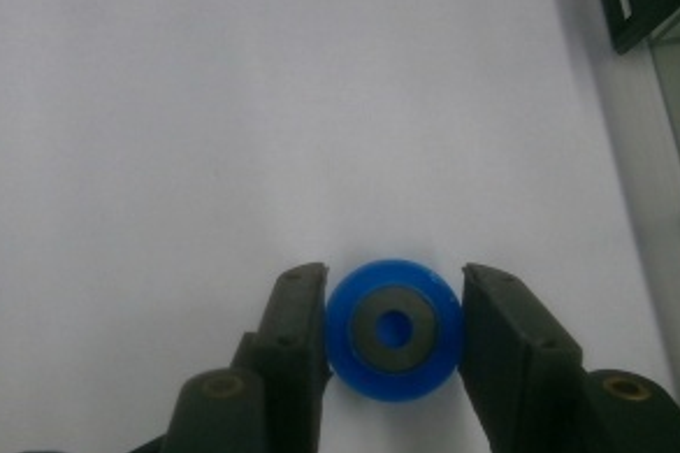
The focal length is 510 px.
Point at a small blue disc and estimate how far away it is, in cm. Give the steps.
Pixel: (393, 331)
Opposite edges: (394, 261), (394, 400)
Span in pixels = 400 - 261 = 139 px
Real span: about 2.4 cm
Depth = focal length * real span / span in pixels = 510 * 2.4 / 139 = 8.8 cm
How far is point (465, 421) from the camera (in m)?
0.119
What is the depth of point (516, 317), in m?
0.074
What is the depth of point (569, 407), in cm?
6.9
